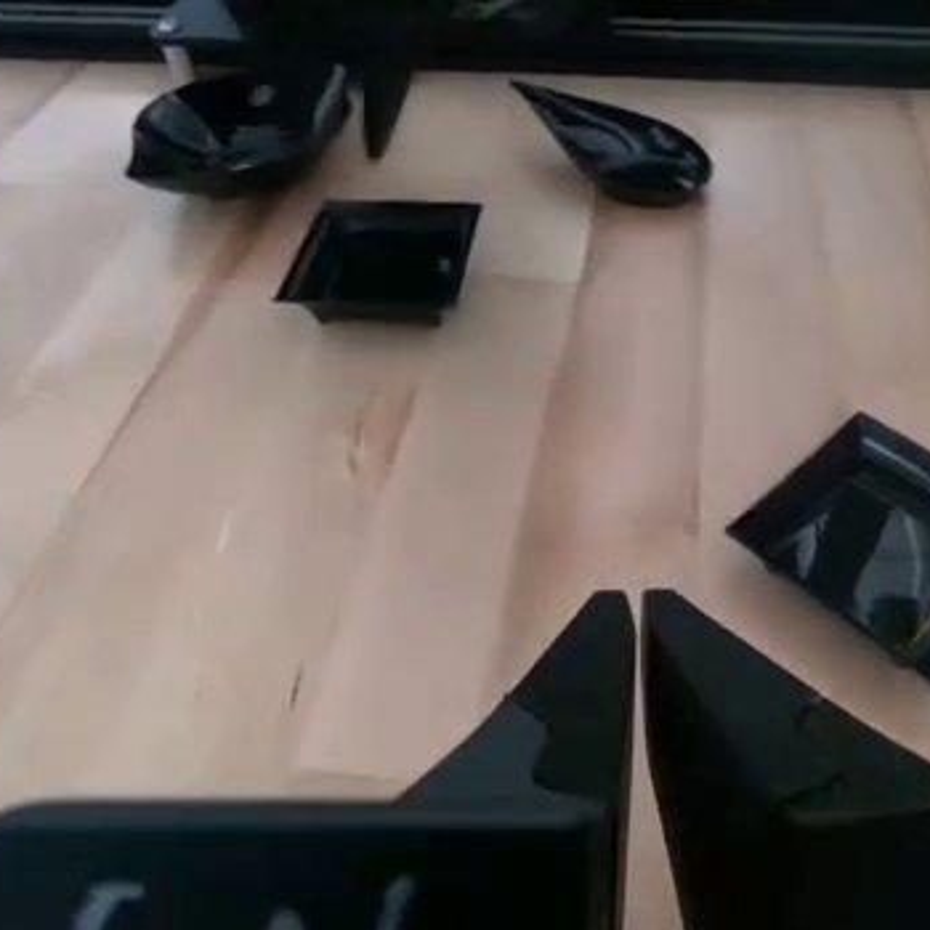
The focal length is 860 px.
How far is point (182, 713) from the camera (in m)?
0.210
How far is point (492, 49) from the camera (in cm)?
42.3
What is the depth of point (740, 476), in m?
0.255
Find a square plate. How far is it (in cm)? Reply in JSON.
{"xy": [894, 540], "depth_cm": 22.2}
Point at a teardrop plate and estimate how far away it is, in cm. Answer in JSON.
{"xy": [612, 139], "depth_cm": 35.5}
